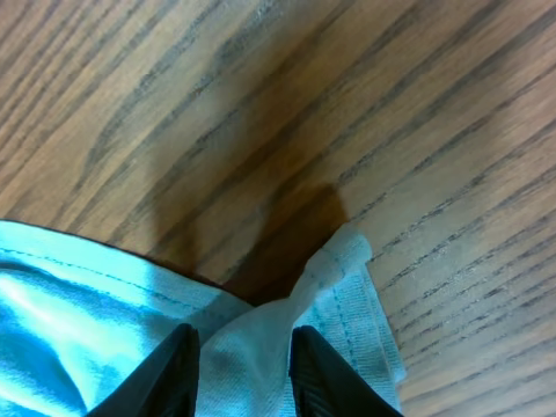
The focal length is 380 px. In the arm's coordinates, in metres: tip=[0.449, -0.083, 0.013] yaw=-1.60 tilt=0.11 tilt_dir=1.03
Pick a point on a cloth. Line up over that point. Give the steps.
Cloth: at (27, 313)
Where the gripper would land: (245, 323)
Error right in the picture ≈ -0.069 m
Error up in the picture ≈ -0.006 m (as if seen from straight overhead; perspective puts the point's pixel above the landing spot)
Picture right, in the arm's axes = (cos(yaw), sin(yaw)) = (cos(-1.60), sin(-1.60)) = (-0.029, -1.000)
Picture up, in the arm's axes = (-sin(yaw), cos(yaw)) = (1.000, -0.029)
Move = error right * picture right + error up * picture up = -0.069 * (-0.029, -1.000) + (-0.006) * (1.000, -0.029) = (-0.004, 0.069) m
Goal = tip + move = (0.449, -0.083) + (-0.004, 0.069) = (0.445, -0.014) m
Length of the move = sqrt((-0.004)^2 + 0.069^2) = 0.069 m
Already lined up (within 0.02 m)? 0.069 >= 0.02, so no
